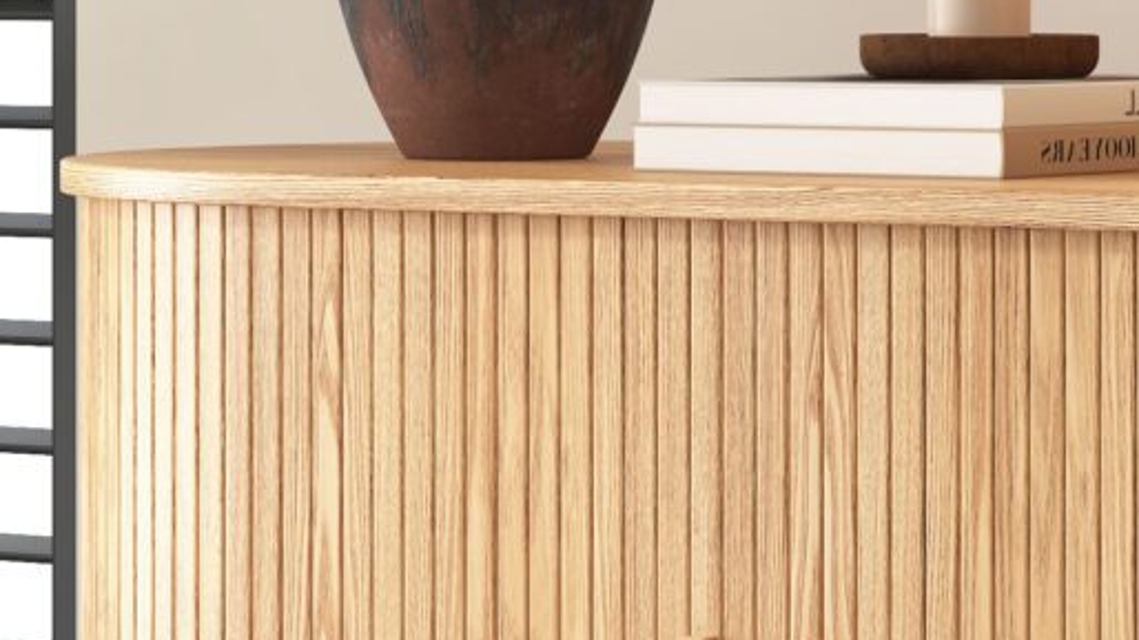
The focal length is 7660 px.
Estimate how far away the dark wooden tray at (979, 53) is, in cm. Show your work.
Edge pixels: (858, 59), (1099, 56)
Actual span ≈ 11.2 cm
Apparent span = √((1099 − 858)² + (59 − 56)²) = 241 px
Distance = focal length × actual span / apparent span = 7660 × 11.2 / 241 = 356.0 cm
